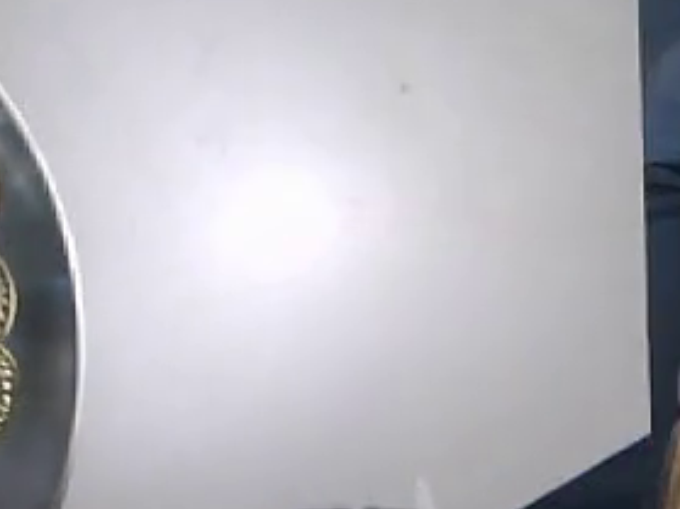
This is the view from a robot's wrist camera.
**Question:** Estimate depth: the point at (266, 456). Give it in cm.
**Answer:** About 45.5 cm

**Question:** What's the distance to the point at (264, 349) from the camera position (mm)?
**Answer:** About 456 mm

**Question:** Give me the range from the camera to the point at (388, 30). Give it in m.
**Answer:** About 0.552 m

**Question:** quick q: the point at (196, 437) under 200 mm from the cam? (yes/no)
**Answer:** No

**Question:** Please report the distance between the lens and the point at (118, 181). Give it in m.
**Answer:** About 0.386 m

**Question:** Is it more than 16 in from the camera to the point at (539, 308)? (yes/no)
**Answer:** Yes

